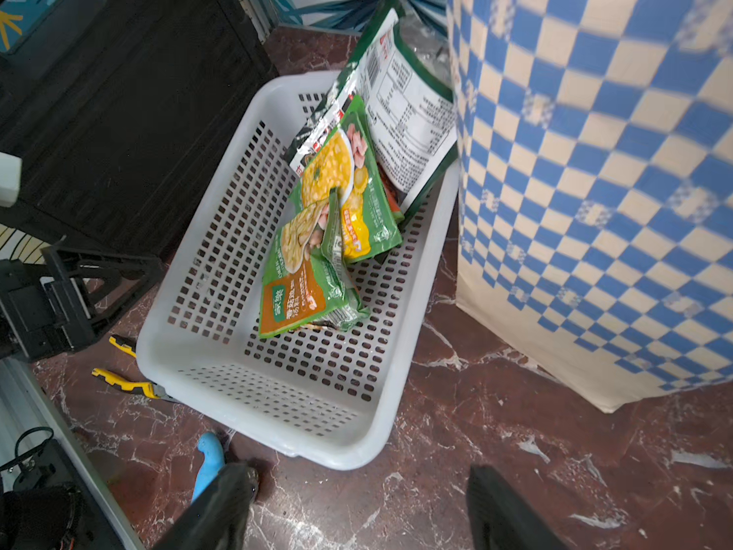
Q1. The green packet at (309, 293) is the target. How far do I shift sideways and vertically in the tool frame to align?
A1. The sideways and vertical offset from the gripper's axis to the green packet at (309, 293) is 4.8 cm left and 6.0 cm down.

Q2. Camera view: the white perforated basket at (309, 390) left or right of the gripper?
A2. Left, I think.

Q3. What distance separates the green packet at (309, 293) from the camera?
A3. Estimated at 32.9 cm.

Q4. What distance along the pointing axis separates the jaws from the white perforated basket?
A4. About 21.4 cm.

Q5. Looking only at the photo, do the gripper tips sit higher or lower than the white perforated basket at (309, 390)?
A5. In the photo, the gripper tips appear lower than the white perforated basket at (309, 390).

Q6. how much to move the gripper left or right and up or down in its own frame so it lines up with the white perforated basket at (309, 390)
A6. Move the gripper 5.2 cm left and 16.1 cm down.

